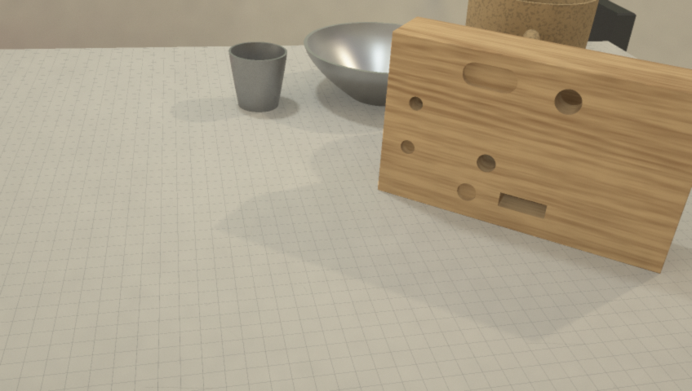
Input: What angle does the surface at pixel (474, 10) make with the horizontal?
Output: 89 degrees.
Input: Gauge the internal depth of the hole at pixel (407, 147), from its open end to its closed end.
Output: 0.6 cm.
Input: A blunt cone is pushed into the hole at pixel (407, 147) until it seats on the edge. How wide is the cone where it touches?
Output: 0.9 cm.
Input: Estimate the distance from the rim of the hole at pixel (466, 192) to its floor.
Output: 0.3 cm.
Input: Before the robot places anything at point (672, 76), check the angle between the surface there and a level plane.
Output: 0 degrees.
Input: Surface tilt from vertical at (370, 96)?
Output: 48 degrees.
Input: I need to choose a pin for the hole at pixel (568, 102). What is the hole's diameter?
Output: 1.5 cm.
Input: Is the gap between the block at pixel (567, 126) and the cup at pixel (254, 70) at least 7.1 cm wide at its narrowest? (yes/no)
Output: Yes.
